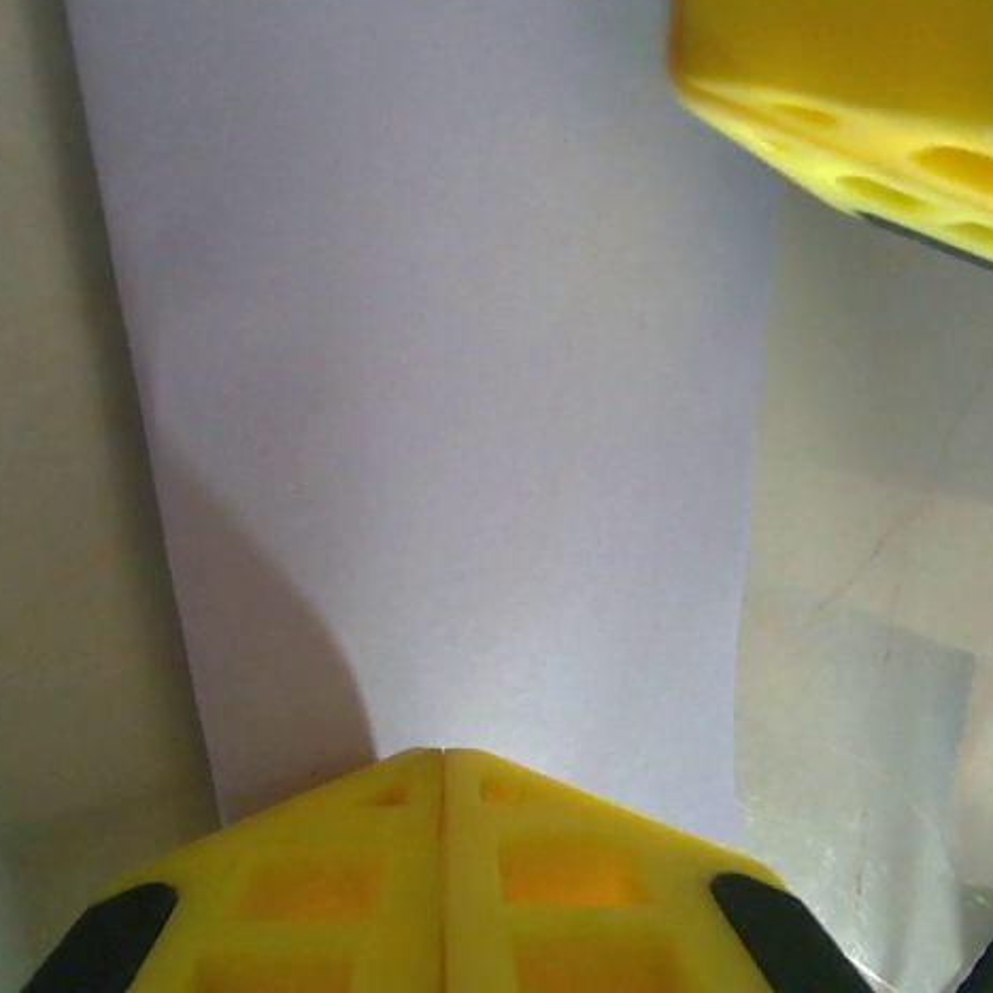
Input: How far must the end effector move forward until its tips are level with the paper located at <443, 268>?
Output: Roughly 2.1 cm.
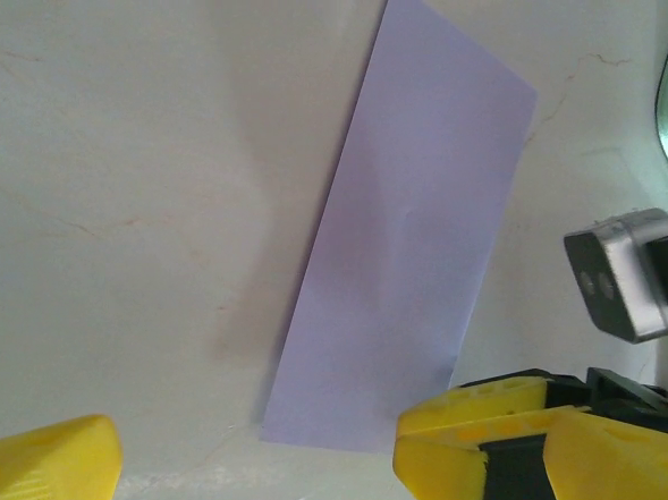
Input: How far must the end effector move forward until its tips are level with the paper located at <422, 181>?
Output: Roughly 13.9 cm.
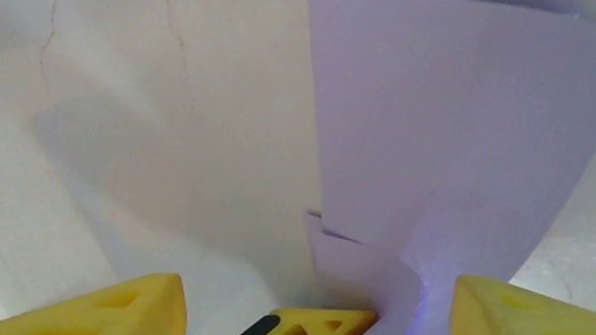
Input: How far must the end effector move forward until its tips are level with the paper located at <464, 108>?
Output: Roughly 6.8 cm.
